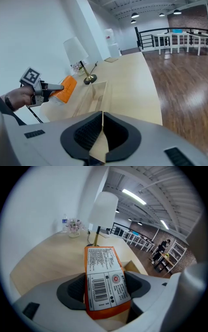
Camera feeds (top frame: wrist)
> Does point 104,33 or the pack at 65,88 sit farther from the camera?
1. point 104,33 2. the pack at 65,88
1. point 104,33
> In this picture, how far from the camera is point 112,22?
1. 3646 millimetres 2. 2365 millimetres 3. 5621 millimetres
1. 3646 millimetres
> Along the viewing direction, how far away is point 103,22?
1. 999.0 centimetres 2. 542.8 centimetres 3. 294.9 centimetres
3. 294.9 centimetres
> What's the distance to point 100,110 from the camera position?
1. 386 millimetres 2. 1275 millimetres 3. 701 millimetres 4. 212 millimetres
4. 212 millimetres
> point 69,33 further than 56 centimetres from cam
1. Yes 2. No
1. Yes
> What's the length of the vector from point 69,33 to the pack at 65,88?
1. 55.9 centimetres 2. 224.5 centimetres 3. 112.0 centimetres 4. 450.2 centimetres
3. 112.0 centimetres
